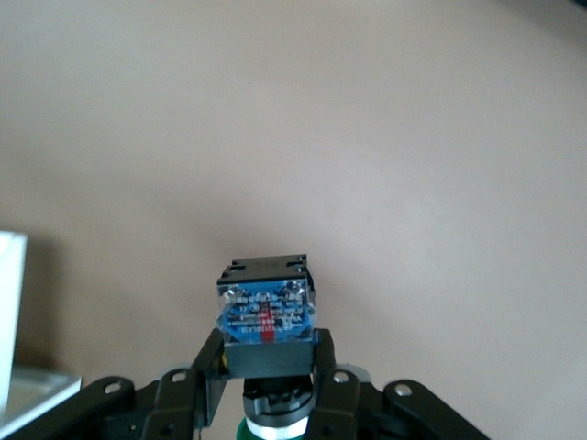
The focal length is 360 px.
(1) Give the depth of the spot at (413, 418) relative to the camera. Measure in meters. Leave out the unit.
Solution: 0.097
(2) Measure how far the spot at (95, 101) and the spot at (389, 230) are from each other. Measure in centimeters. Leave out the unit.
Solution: 34.2
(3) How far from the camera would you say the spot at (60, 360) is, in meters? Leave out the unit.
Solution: 0.383
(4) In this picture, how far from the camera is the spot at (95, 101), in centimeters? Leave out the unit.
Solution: 38.3
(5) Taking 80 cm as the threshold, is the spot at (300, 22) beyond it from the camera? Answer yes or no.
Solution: no
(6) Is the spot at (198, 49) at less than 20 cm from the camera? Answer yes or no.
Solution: no
